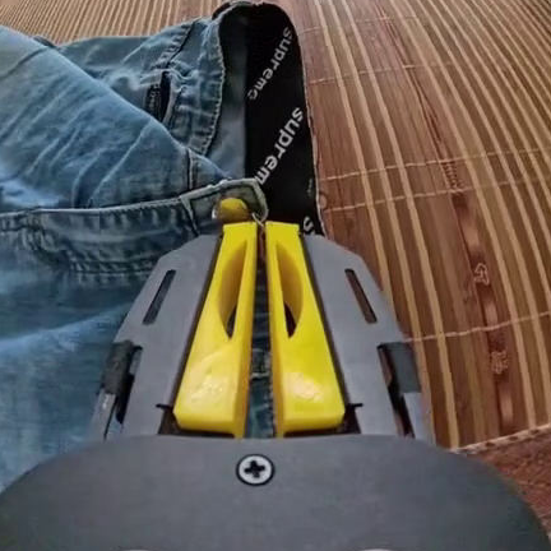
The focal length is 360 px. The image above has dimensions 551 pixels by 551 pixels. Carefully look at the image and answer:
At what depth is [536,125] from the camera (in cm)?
22.9

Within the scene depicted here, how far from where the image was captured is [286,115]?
0.850ft

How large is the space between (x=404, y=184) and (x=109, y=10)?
1.564 feet

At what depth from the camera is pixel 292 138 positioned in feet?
0.831

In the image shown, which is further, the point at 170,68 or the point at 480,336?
the point at 170,68

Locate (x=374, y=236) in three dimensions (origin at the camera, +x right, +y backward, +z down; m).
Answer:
(0.065, -0.230, -0.024)

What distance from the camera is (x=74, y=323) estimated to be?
0.266 metres

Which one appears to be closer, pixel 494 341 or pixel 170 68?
pixel 494 341

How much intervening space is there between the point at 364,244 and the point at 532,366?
13.7cm

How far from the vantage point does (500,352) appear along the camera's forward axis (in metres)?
0.201

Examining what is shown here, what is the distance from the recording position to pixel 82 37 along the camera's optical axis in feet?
1.240

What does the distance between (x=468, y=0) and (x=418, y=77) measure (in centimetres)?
14.5

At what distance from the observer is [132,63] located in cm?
32.2

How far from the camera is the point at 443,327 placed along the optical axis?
211mm

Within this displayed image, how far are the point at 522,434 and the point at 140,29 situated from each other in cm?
53.8

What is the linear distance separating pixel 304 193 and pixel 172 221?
9.4 centimetres

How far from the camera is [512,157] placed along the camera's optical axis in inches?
8.92

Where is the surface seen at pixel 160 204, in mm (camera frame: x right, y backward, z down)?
(-81, -240, -47)

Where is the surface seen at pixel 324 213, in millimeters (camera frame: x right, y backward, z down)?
(33, -241, -41)

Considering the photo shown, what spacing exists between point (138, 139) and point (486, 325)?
10.82 inches
